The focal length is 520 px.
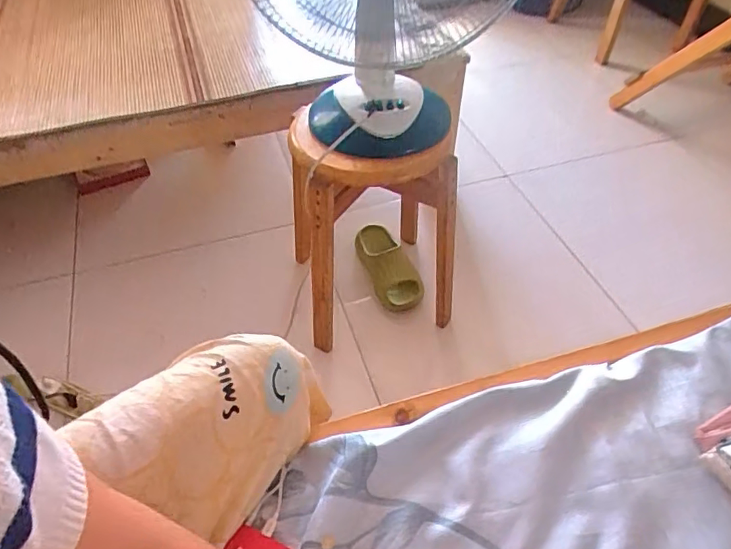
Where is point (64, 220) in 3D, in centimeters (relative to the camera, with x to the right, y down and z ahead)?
(-79.5, -14.4, 137.2)

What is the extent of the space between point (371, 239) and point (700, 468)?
0.901 metres

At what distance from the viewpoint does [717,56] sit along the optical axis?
1685mm

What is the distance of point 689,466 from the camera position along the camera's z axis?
57.1cm

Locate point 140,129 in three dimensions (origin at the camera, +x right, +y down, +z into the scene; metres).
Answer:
(-0.499, -0.322, 1.156)

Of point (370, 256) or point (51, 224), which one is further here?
point (51, 224)

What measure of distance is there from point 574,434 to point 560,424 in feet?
0.058

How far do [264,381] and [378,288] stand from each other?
0.742 metres

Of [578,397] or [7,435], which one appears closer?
[7,435]

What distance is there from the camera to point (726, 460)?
0.549 m

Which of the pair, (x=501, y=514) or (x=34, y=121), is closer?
(x=501, y=514)

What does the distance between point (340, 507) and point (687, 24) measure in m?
2.289

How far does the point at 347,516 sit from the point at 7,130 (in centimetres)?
102.4

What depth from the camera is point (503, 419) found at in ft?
2.006

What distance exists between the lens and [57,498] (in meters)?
0.234

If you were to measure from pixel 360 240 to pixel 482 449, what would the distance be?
0.821 meters

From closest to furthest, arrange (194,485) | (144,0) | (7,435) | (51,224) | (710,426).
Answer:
(7,435)
(194,485)
(710,426)
(51,224)
(144,0)

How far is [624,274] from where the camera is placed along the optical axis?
1949mm

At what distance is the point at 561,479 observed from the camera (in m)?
0.562

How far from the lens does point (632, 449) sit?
1.921 feet

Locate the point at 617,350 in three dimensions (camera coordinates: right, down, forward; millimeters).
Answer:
(330, 100, 683)

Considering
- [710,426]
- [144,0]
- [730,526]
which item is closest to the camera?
[730,526]

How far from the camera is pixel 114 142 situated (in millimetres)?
1114
